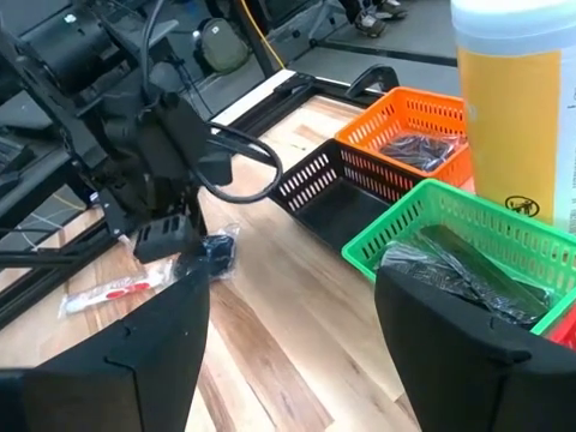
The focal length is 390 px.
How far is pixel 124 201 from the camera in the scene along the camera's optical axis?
0.617 metres

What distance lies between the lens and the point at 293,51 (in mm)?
3328

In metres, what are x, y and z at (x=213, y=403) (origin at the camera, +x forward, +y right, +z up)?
(0.356, -0.070, -0.174)

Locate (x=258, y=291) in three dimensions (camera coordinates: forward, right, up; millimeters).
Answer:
(432, -33, -83)

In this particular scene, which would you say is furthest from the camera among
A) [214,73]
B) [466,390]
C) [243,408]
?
[214,73]

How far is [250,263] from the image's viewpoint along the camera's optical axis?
1.538 ft

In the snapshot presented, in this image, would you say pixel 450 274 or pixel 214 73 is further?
pixel 214 73

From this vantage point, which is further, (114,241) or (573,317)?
(114,241)

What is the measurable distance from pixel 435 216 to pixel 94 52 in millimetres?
337

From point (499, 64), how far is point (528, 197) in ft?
0.359

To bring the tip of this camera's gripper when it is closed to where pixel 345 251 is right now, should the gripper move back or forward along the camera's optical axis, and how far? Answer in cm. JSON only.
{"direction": "forward", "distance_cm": 23.6}

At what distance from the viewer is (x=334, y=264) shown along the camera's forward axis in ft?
1.370

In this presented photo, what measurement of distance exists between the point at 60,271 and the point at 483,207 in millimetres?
598

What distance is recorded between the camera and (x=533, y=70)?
23.1 centimetres

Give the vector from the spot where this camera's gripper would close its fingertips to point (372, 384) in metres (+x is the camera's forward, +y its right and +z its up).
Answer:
(0.206, 0.064, -0.117)

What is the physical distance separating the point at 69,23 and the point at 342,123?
402mm

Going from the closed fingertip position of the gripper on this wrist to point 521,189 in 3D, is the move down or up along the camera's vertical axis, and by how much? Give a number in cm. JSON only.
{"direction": "up", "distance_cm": 3.8}

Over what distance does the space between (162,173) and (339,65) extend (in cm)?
269.8

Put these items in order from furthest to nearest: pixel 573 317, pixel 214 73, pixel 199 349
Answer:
pixel 214 73
pixel 573 317
pixel 199 349

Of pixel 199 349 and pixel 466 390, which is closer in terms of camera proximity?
pixel 466 390

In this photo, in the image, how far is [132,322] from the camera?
7.1 centimetres

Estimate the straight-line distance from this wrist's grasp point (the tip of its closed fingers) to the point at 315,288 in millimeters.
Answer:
302

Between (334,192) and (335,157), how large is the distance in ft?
0.142

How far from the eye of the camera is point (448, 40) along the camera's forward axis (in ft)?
7.876

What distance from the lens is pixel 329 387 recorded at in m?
0.327

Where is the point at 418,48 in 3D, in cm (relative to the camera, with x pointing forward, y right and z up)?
(248.5, 81.0, 104.9)

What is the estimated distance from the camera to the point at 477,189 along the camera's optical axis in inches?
13.48
